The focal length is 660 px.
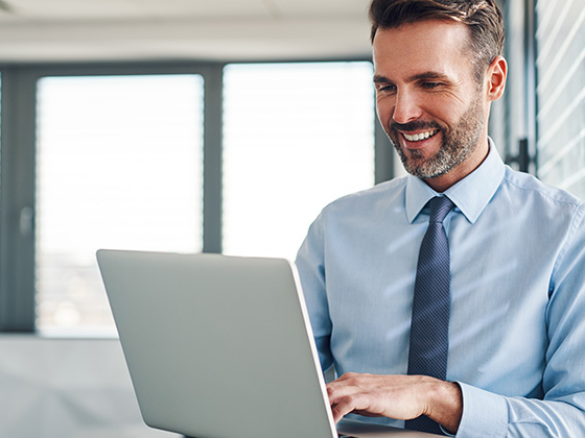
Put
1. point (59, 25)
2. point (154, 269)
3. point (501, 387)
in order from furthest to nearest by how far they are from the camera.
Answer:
point (59, 25) > point (501, 387) > point (154, 269)

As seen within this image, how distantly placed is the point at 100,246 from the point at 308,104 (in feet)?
4.34

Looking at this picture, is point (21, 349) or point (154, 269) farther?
point (21, 349)

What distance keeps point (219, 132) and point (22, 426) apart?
5.86 feet

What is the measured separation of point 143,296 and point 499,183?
564mm

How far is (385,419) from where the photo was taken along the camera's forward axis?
968 mm

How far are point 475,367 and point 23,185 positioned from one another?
3241 millimetres

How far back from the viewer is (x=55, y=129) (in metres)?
3.65

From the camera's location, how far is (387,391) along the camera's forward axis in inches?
29.1

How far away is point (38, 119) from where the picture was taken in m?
3.66

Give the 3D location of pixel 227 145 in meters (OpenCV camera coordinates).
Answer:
(-0.34, -0.39, 3.52)

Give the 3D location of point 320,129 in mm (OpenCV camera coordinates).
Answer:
(146, -469, 3479)

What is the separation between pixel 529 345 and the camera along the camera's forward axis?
0.90m

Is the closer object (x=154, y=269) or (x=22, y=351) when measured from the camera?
(x=154, y=269)

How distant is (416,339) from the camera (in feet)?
3.08

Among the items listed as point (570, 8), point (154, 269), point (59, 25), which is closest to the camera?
point (154, 269)

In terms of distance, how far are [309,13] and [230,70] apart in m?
0.63

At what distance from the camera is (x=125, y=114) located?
3.59m

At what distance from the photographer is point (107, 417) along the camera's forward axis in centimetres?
334

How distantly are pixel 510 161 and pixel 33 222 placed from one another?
2628 mm

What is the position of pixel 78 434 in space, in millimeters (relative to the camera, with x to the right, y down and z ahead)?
(-1067, 1079, 3369)

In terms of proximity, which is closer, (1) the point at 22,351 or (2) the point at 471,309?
(2) the point at 471,309

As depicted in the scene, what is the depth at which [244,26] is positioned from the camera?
3.14 meters
